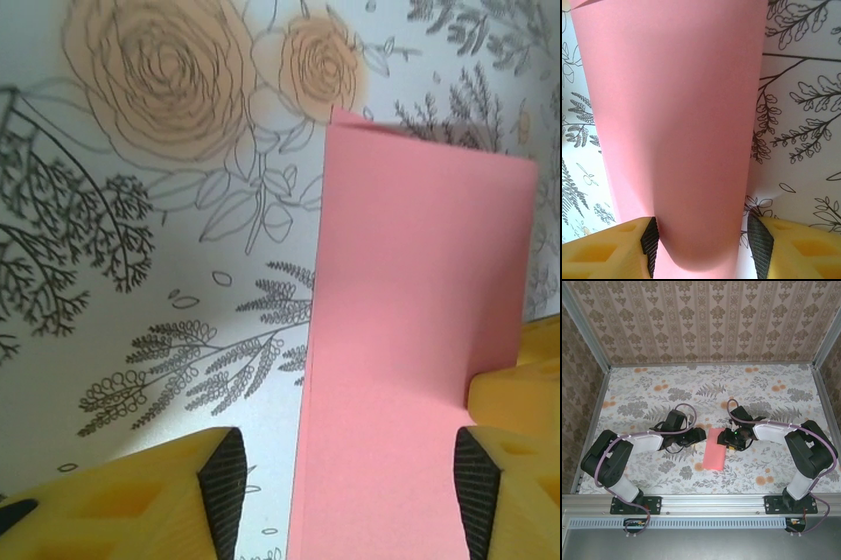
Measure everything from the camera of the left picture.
the flat paper at column 419, row 327 side-to-side offset ... 1 in to the right.
